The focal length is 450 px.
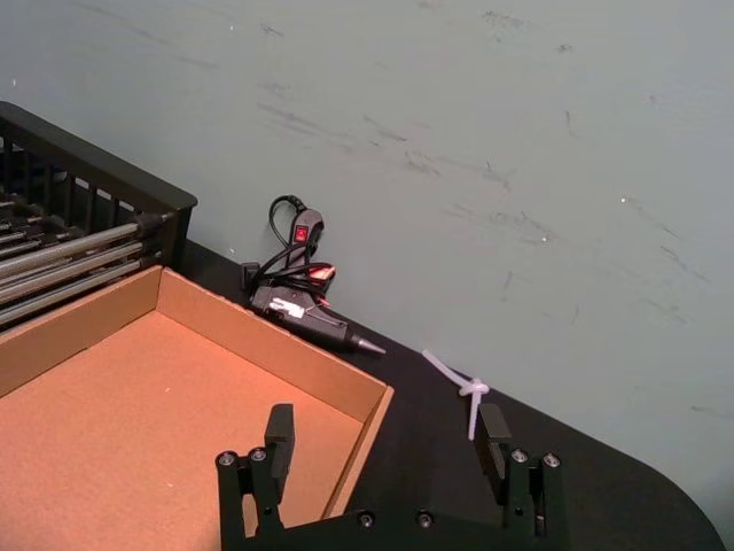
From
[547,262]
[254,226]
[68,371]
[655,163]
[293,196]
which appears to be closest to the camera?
[68,371]

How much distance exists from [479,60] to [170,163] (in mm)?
310

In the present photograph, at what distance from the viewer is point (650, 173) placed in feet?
1.064

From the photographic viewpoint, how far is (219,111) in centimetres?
41.5

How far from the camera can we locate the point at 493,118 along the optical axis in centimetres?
34.4

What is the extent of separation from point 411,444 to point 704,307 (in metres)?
0.250

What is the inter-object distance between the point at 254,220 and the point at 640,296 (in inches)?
13.70

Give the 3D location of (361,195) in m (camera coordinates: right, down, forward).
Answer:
(-0.007, -0.076, 0.399)

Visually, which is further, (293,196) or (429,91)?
(293,196)

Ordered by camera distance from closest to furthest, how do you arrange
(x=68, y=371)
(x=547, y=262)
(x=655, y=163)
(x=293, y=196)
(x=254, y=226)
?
(x=68, y=371) → (x=655, y=163) → (x=547, y=262) → (x=293, y=196) → (x=254, y=226)

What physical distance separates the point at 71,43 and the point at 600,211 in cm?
51.4

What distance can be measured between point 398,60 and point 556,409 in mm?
335

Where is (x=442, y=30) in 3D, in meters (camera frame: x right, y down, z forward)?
(0.054, -0.187, 0.334)

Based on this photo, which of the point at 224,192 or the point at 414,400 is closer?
the point at 414,400

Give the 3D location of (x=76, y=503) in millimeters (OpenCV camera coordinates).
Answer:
(-143, 108, 218)

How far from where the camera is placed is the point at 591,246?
0.355 m

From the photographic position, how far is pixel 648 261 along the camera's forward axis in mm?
346

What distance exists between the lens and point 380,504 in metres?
0.280

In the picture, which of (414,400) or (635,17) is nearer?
(635,17)

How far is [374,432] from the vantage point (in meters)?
0.275

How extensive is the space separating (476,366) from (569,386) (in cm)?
8.3

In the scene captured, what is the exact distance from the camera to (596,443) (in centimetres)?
41.2

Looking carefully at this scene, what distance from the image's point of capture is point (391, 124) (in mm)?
369
